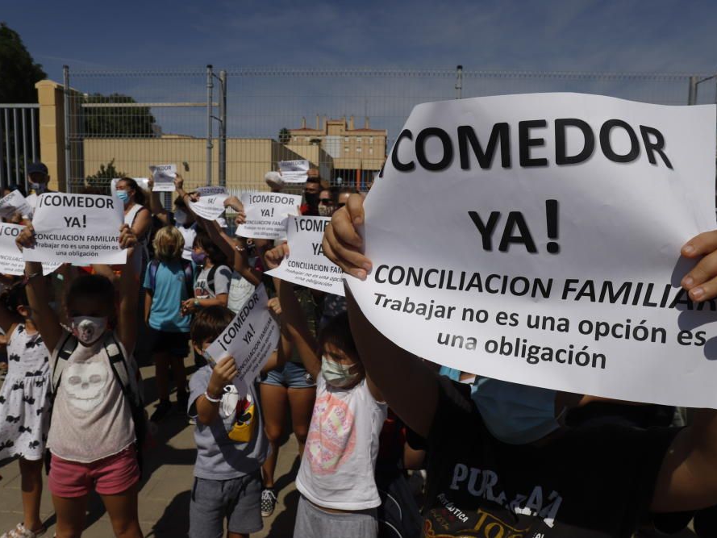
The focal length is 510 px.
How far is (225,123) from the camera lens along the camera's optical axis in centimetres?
728

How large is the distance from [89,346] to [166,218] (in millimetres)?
3574

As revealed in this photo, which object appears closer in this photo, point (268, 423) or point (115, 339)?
point (115, 339)

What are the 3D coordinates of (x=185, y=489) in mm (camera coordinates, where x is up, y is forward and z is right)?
(-1583, 3687, -1247)

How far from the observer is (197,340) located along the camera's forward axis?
284cm

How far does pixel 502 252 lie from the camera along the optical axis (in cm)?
109

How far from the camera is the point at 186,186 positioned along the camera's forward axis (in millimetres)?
8022

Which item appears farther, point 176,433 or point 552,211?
point 176,433

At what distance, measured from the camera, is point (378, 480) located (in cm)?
244

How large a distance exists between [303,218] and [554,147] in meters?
2.06

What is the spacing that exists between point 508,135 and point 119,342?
2325 mm

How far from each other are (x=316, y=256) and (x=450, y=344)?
1.76m

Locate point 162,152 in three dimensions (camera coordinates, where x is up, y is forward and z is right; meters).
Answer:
(1.78, 7.84, -3.00)

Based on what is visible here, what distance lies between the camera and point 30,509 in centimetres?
312

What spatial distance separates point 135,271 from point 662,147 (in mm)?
2665

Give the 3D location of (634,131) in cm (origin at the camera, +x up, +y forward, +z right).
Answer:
(26, 96, 52)

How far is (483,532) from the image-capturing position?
3.96 ft

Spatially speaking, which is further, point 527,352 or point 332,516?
point 332,516

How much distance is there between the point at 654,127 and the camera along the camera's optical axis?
95cm

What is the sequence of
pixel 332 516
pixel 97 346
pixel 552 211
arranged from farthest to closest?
1. pixel 97 346
2. pixel 332 516
3. pixel 552 211

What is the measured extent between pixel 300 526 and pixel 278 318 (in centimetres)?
95

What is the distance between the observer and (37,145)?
9.40m

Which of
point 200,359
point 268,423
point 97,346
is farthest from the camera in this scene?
point 200,359
